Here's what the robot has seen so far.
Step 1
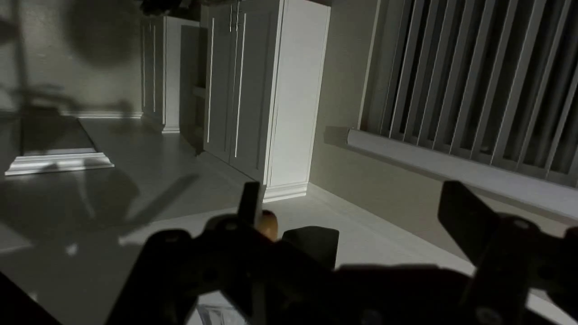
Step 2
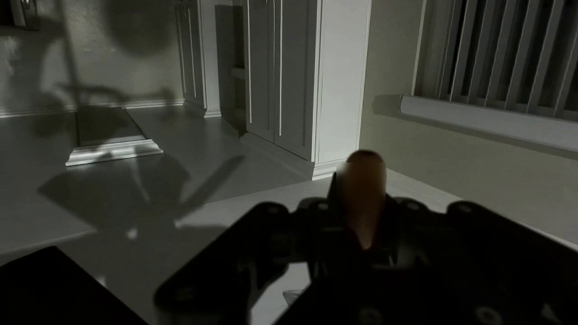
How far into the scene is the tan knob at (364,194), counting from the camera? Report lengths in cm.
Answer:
13
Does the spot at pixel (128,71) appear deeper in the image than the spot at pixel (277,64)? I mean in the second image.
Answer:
Yes
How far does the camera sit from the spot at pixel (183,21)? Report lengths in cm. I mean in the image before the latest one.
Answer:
310
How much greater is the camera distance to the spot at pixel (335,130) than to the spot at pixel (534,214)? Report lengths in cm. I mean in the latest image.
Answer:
58
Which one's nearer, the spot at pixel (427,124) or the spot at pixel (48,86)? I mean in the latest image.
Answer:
spot at pixel (427,124)
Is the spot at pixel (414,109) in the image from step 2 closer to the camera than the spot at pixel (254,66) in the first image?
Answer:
Yes
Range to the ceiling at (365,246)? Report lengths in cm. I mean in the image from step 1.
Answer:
148
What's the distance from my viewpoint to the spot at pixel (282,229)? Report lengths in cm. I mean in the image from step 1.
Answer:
156
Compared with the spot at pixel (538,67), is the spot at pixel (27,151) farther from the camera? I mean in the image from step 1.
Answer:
Yes
